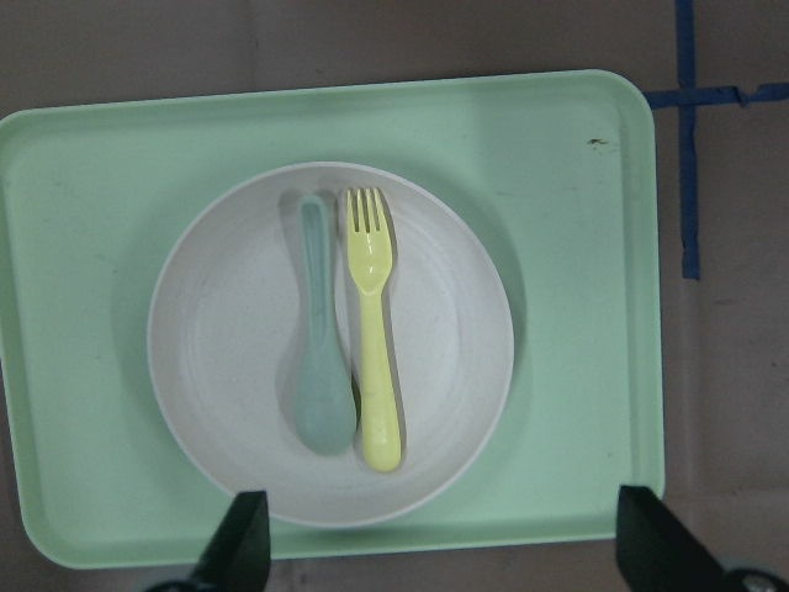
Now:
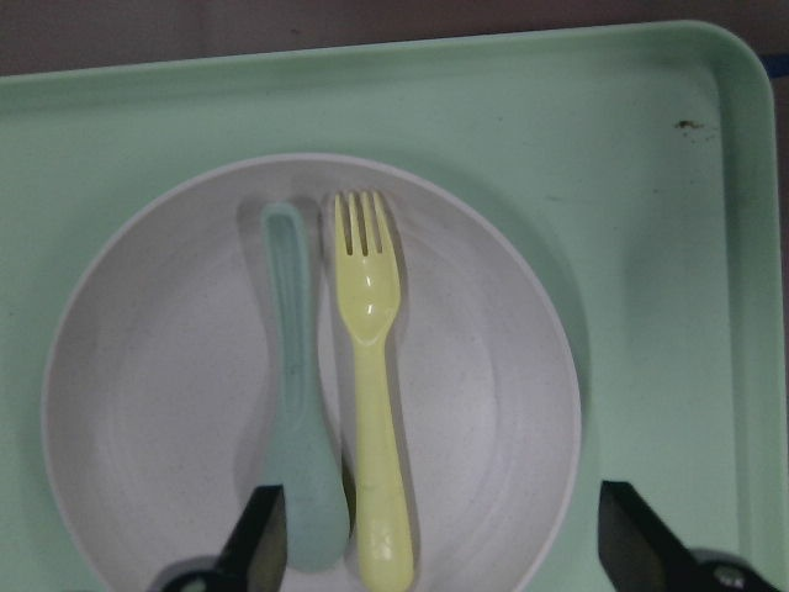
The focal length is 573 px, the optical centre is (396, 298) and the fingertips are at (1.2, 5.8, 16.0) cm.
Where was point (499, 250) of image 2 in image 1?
[460, 230]
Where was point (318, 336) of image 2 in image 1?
[335, 288]
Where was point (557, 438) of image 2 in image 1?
[499, 361]
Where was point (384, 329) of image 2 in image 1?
[380, 284]
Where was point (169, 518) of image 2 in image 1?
[230, 417]
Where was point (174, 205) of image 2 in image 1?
[237, 197]
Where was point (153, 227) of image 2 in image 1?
[222, 212]
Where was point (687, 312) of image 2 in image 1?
[594, 275]
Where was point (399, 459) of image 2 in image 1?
[391, 374]
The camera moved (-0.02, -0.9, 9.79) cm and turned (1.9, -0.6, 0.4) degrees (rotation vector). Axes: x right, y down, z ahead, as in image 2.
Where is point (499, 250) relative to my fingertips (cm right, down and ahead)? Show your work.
Match in image 1: (460, 230)
Lens distortion: small
Corrected for the turn = (460, 230) rotated by (-1.9, 0.6, -0.4) degrees = (465, 249)
Shift in x = 465 - 499 = -34 px
Pixels from centre = 465 - 396 = 69 px
Depth = (focal length * move right - pixels from centre * move ahead) / shift = (573 * (-0.02) - 69 * 9.79) / (-34) = (-11.46 - 675.51) / (-34) = -686.97 / (-34) = 20.2 cm
Right of the camera = (x - centre x) * depth / focal length = (499 - 396) * 20.2 / 573 = 3.6 cm
Down from the camera = (y - centre y) * depth / focal length = (250 - 298) * 20.2 / 573 = -1.7 cm
From the fingertips = (right, down, depth) - fingertips = (3.6, -1.7, 20.2) - (1.2, 5.8, 16.0) = (2.4, -7.5, 4.2) cm
Would the fingertips close on that exact spot? no
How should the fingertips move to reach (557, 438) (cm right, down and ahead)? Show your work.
Match in image 1: (499, 361)
Lens distortion: small
Corrected for the turn = (499, 361) rotated by (-1.9, 0.6, -0.4) degrees = (506, 380)
Shift in y = 380 - 438 = -58 px
Pixels from centre = 380 - 298 = 82 px
Depth = (focal length * move down - pixels from centre * move ahead) / shift = (573 * (-0.9) - 82 * 9.79) / (-58) = (-515.7 - 802.78) / (-58) = -1318.48 / (-58) = 22.7 cm
Right of the camera = (x - centre x) * depth / focal length = (557 - 396) * 22.7 / 573 = 6.4 cm
Down from the camera = (y - centre y) * depth / focal length = (438 - 298) * 22.7 / 573 = 5.5 cm
From the fingertips = (right, down, depth) - fingertips = (6.4, 5.5, 22.7) - (1.2, 5.8, 16.0) = (5.2, -0.3, 6.7) cm
Would the fingertips close on that exact spot? no
